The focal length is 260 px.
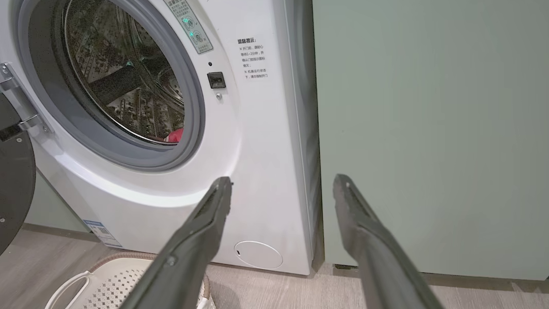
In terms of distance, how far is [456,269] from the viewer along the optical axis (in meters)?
0.471

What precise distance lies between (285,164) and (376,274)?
327mm

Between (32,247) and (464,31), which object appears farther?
(32,247)

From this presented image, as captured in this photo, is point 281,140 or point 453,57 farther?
point 281,140

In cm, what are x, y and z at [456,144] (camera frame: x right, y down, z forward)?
(23.7, -1.2, 31.8)

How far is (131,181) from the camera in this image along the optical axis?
54.7 centimetres

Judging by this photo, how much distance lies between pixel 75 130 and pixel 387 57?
1.853ft

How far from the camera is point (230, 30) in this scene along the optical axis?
0.937 ft

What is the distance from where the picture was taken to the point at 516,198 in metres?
0.348

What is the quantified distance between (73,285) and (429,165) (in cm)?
69.6

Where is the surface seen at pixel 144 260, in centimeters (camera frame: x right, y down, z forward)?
(-28.0, 22.9, 55.1)

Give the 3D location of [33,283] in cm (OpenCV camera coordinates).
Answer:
(-70.9, 37.9, 72.8)

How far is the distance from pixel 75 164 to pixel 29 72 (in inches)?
8.18

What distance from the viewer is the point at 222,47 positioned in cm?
31.7

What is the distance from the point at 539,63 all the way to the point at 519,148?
112 mm

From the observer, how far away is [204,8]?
27.7 cm

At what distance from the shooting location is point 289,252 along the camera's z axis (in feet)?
1.774

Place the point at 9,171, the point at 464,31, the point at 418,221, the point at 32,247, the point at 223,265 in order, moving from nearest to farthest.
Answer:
the point at 464,31, the point at 418,221, the point at 9,171, the point at 223,265, the point at 32,247

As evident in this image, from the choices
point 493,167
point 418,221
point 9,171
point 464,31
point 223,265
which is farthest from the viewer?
point 223,265

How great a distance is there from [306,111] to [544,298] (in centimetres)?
65.1

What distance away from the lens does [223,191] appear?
9.3cm

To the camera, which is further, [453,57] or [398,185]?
[398,185]

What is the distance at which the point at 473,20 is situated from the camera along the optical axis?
23.3 cm
